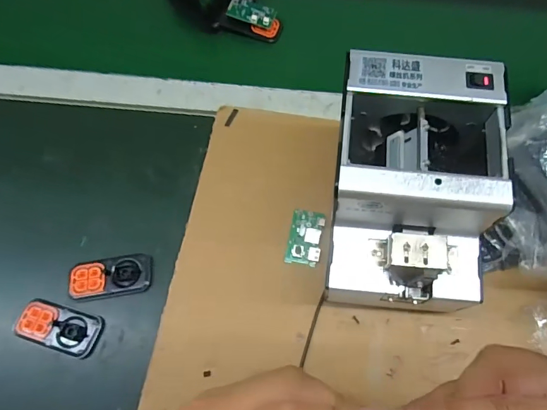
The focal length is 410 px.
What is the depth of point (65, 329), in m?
0.37
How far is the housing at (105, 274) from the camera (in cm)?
39.3
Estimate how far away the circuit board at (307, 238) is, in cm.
40.5
